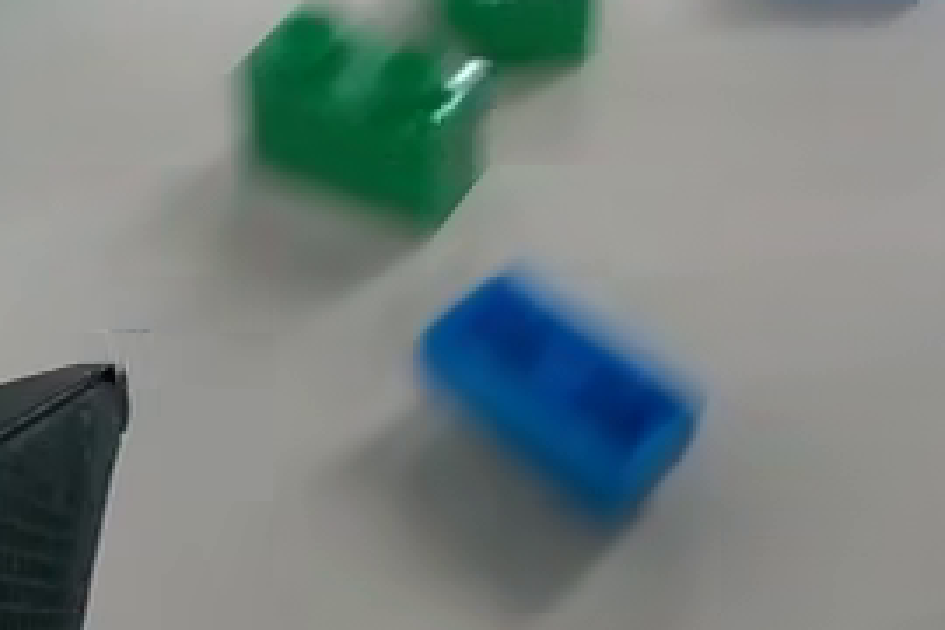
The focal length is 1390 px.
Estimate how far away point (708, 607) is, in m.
0.16
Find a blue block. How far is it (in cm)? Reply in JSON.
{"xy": [561, 390], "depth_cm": 17.2}
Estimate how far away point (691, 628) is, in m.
0.16
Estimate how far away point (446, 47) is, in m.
0.24
